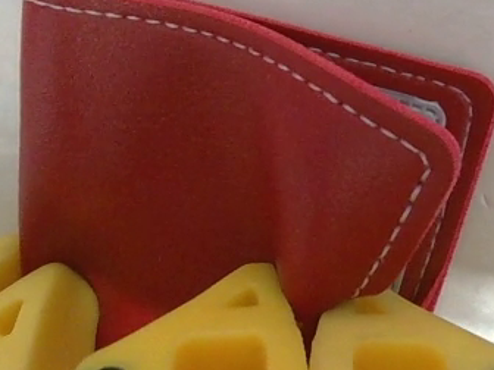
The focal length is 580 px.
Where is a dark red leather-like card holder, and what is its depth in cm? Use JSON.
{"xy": [203, 140], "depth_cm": 8.7}
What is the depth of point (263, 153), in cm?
8.3
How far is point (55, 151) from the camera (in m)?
0.093
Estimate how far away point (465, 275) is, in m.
0.100
